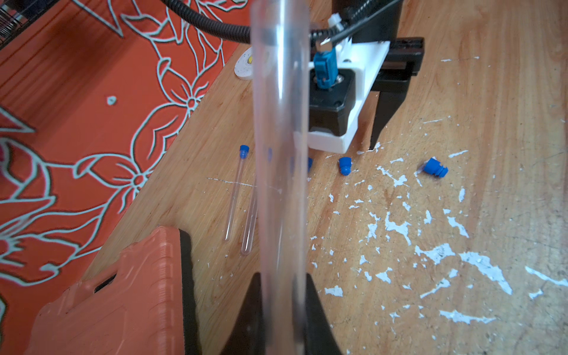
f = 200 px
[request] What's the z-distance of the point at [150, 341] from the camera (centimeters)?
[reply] The camera is 22 centimetres from the point at [150, 341].
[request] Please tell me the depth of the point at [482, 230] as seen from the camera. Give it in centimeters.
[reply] Somewhere near 19 centimetres.
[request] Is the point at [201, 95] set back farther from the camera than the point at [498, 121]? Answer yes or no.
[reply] Yes.
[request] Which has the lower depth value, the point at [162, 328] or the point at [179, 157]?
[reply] The point at [162, 328], by the look of it.
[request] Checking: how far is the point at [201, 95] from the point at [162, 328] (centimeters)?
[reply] Straight line: 53 centimetres.
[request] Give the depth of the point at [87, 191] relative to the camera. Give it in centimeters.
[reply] About 42 centimetres from the camera.
